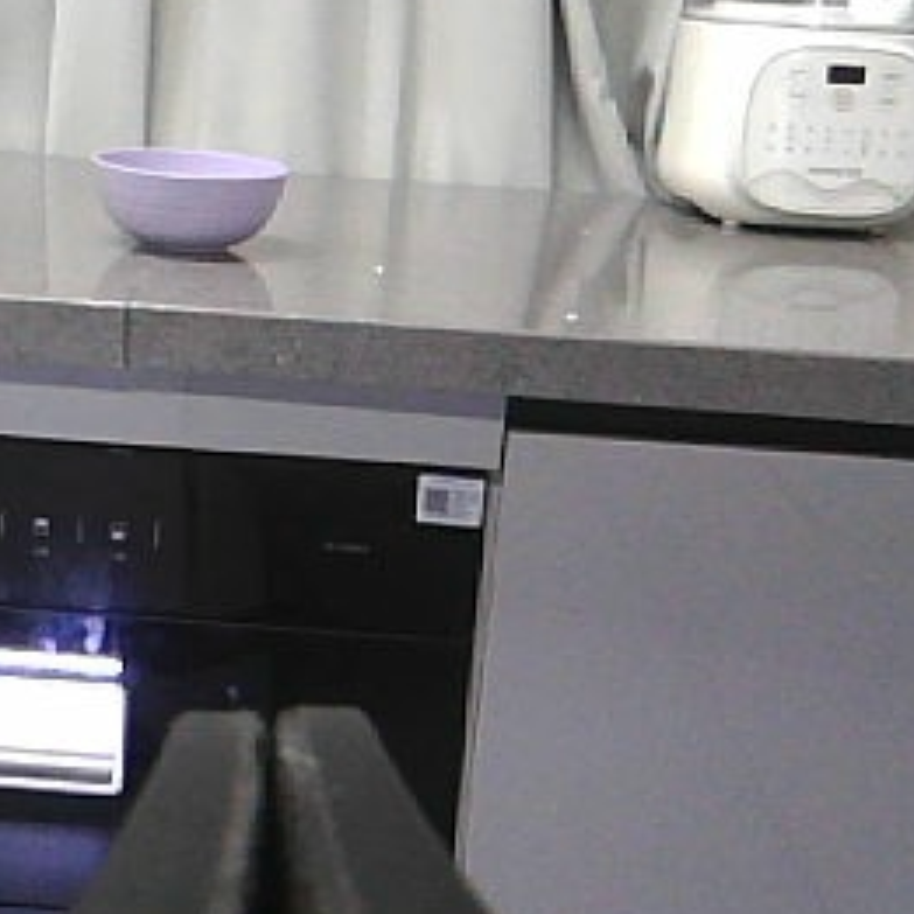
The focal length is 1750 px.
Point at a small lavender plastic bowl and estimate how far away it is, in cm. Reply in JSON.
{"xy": [180, 197], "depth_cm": 113.5}
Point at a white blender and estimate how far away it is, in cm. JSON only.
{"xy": [803, 82], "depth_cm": 139.1}
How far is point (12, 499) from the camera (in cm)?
106.7
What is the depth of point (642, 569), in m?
1.061
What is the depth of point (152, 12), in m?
1.612
